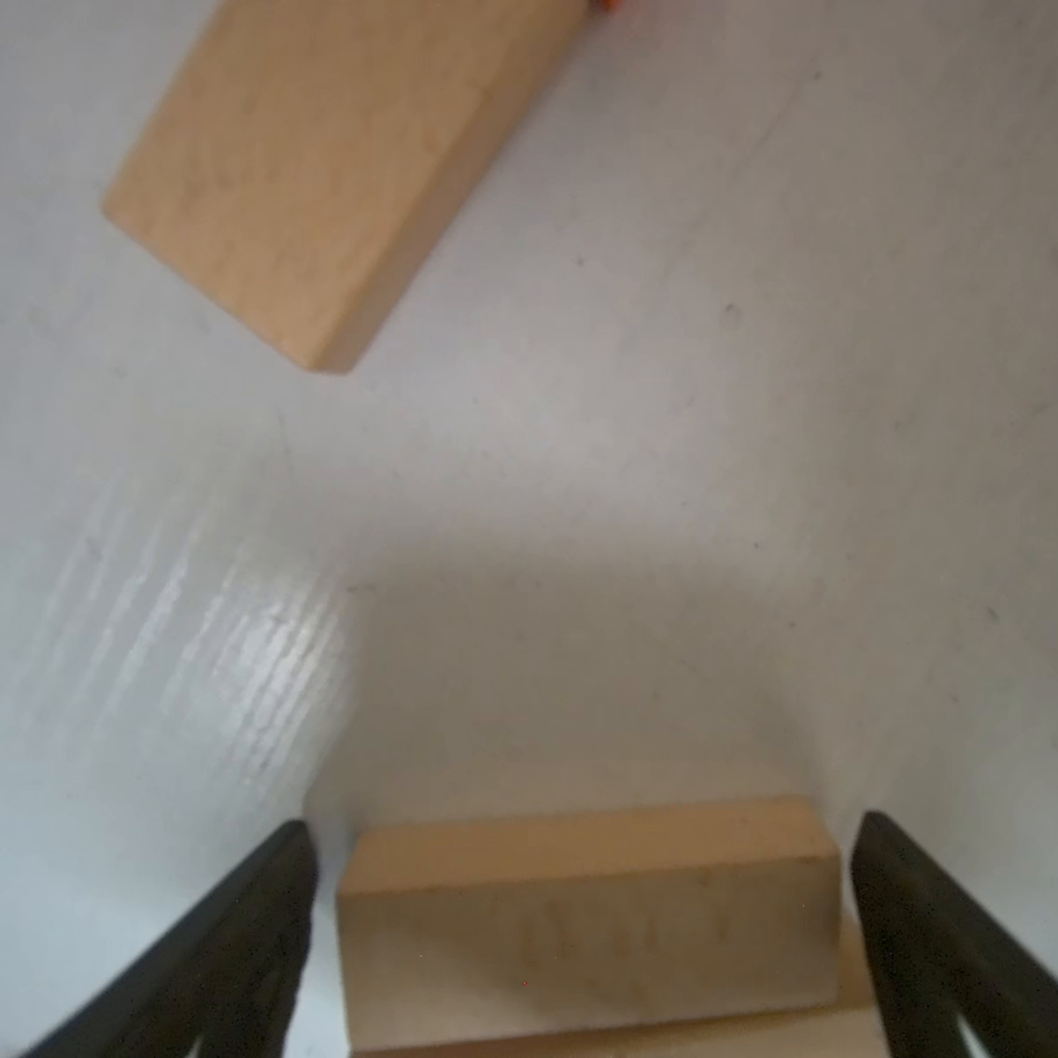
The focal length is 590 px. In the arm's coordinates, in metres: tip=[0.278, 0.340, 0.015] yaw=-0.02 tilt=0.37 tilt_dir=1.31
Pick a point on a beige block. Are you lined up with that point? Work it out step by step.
Beige block: at (585, 924)
Going straight down, the gripper lands at: (569, 859)
Gap right in the image: about 0.001 m
Gap up in the image: about -0.002 m
Image right, in the arm's axes = (cos(yaw), sin(yaw)) = (cos(-0.02), sin(-0.02)) = (1.000, -0.020)
Image up, in the arm's axes = (-sin(yaw), cos(yaw)) = (0.020, 1.000)
Move = gap right * image right + gap up * image up = 0.001 * (1.000, -0.020) + (-0.002) * (0.020, 1.000) = (0.001, -0.002) m
Target = tip + move = (0.278, 0.340) + (0.001, -0.002) = (0.279, 0.338) m
Length of the move = sqrt(0.001^2 + (-0.002)^2) = 0.002 m
Lined up (within 0.02 m)? 0.002 < 0.02, so yes
